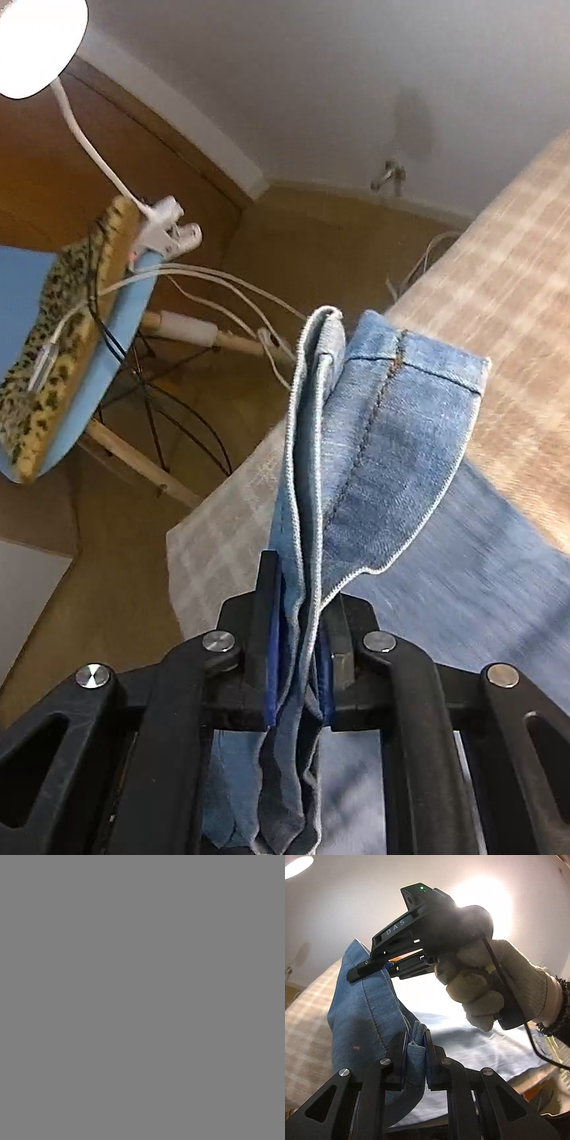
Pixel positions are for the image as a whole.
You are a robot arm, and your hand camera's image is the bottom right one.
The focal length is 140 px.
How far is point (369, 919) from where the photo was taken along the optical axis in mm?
520

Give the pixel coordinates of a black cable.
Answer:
(531, 1040)

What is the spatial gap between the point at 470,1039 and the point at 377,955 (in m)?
0.300

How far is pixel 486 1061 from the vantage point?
11.01 inches

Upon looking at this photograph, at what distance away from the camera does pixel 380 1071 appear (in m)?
0.063

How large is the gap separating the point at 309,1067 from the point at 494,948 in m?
0.281

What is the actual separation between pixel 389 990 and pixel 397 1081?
0.090 m

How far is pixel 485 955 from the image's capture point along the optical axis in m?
0.119

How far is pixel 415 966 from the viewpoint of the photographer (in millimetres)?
158

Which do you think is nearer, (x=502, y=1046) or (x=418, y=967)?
(x=418, y=967)

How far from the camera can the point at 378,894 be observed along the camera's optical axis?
0.458 meters

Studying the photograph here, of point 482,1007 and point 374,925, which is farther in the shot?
point 374,925

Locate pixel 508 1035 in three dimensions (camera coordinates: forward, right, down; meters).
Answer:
(0.428, 0.304, 0.137)

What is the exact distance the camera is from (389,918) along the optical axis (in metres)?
0.535

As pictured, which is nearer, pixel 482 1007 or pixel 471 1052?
pixel 482 1007

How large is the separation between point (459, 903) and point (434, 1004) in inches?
19.62

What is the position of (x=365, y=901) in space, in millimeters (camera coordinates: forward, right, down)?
(462, -277, -444)

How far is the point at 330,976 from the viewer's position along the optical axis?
34.4cm
